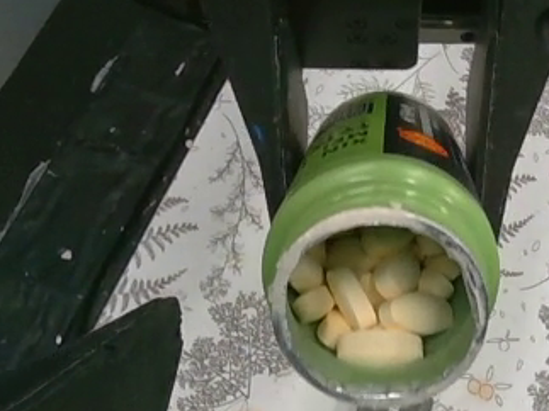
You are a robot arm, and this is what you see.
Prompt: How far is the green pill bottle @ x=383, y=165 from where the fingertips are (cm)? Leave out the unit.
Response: 3.7

